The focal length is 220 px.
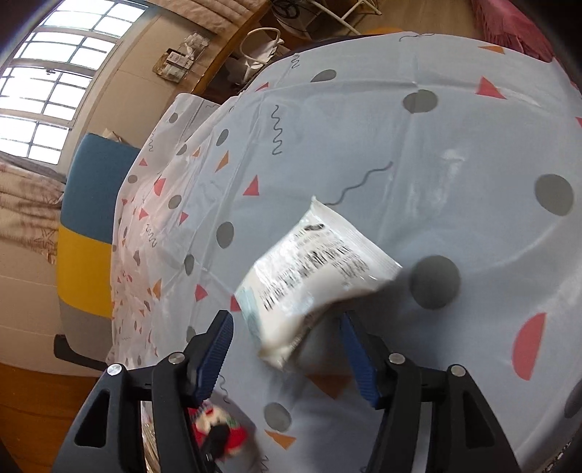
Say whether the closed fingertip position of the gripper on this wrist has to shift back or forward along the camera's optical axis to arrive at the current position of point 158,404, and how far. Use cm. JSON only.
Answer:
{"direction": "back", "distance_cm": 8.1}

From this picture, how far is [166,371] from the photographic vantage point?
6.5cm

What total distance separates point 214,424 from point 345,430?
0.417ft

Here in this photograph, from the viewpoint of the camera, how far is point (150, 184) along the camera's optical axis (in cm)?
47.0

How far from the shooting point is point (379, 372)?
7.0 cm

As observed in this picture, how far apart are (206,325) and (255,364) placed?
97 mm

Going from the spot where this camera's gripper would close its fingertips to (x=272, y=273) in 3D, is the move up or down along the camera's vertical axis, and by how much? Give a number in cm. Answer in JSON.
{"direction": "up", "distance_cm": 2.3}

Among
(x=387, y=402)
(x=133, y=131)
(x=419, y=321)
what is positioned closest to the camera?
(x=387, y=402)

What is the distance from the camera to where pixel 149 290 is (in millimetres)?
394

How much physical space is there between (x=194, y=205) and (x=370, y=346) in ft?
1.048

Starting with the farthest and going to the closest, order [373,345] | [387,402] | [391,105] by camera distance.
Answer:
[391,105] > [373,345] > [387,402]

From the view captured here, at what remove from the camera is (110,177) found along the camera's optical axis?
0.617m

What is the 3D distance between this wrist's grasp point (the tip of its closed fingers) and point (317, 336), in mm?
43

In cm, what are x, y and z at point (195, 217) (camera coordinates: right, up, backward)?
(-13.5, 5.6, -31.3)

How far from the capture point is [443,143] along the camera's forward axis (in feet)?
0.359

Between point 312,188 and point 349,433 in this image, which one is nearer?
point 349,433

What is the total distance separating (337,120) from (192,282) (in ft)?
0.880

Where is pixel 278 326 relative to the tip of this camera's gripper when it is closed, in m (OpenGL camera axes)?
(-0.006, -0.008, -0.003)

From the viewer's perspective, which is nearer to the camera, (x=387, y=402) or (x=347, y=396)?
(x=387, y=402)

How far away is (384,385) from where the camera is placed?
0.066 meters

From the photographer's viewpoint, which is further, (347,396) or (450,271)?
(347,396)

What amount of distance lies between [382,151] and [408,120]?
0.036 metres

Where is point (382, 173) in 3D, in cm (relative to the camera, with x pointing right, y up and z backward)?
(6.8, 5.7, -14.0)

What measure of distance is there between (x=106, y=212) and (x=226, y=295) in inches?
30.95

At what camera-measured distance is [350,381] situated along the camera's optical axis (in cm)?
13.3

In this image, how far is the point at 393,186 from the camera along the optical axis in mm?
134

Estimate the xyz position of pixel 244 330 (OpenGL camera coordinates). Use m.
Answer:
(-0.041, -0.076, -0.210)
